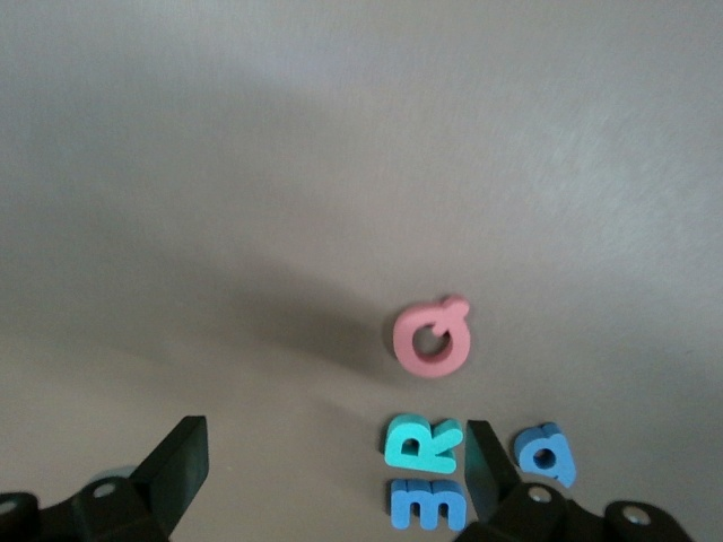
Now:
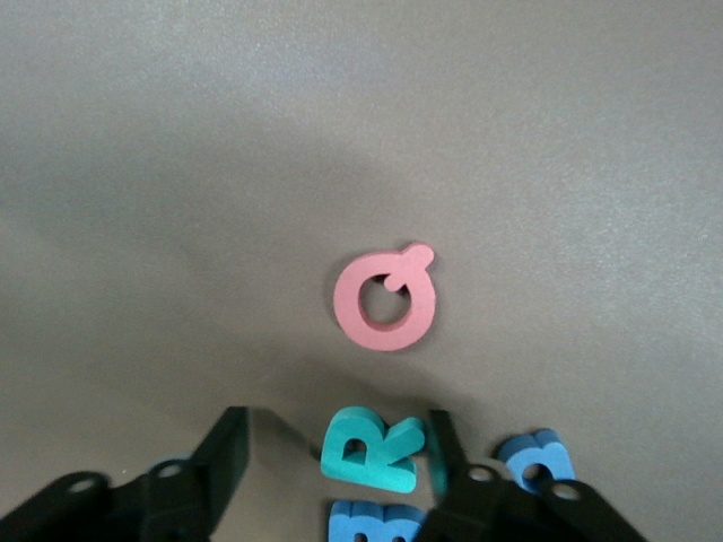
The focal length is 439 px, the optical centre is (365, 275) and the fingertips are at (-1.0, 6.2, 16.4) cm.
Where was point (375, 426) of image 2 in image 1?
[425, 429]
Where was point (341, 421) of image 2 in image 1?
[400, 427]
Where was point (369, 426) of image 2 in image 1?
[421, 429]
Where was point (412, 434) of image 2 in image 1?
[453, 433]
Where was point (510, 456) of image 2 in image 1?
[525, 444]
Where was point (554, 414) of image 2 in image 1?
[557, 412]
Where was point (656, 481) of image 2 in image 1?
[630, 453]
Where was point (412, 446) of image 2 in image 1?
[453, 441]
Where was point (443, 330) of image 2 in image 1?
[474, 357]
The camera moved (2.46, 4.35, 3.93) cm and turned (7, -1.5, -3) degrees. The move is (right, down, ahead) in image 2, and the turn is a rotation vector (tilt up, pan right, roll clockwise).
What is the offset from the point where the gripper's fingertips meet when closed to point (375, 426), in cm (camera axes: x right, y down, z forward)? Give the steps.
In image 1: (425, 429)
Lens distortion: small
With the camera's turn undone = (425, 429) rotated by (-7, 1.5, 3) degrees = (430, 496)
Parallax in y = 496 − 426 = 70 px
Pixels from centre = 496 − 275 = 221 px
Depth = (focal length × move down − pixels from centre × move ahead) / parallax = (439 × 4.35 − 221 × 3.93) / 70 = (1909.65 − 868.53) / 70 = 1041.12 / 70 = 14.9 cm
Right of the camera = (x − centre x) × depth / focal length = (375 − 365) × 14.9 / 439 = 0.3 cm
Down from the camera = (y − centre y) × depth / focal length = (426 − 275) × 14.9 / 439 = 5.1 cm
Offset = (right, down, depth) − fingertips = (0.3, 5.1, 14.9) − (-1.0, 6.2, 16.4) = (1.3, -1.1, -1.5) cm
If I closed now, would that point be between the fingertips? maybe
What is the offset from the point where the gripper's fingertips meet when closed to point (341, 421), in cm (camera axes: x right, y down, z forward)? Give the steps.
In image 1: (400, 427)
Lens distortion: small
With the camera's turn undone = (400, 427) rotated by (-7, 1.5, 3) degrees = (404, 493)
Parallax in y = 493 − 421 = 72 px
Pixels from centre = 493 − 275 = 218 px
Depth = (focal length × move down − pixels from centre × move ahead) / parallax = (439 × 4.35 − 218 × 3.93) / 72 = (1909.65 − 856.74) / 72 = 1052.91 / 72 = 14.6 cm
Right of the camera = (x − centre x) × depth / focal length = (341 − 365) × 14.6 / 439 = -0.8 cm
Down from the camera = (y − centre y) × depth / focal length = (421 − 275) × 14.6 / 439 = 4.9 cm
Offset = (right, down, depth) − fingertips = (-0.8, 4.9, 14.6) − (-1.0, 6.2, 16.4) = (0.2, -1.3, -1.8) cm
If I closed now, would that point be between the fingertips? maybe
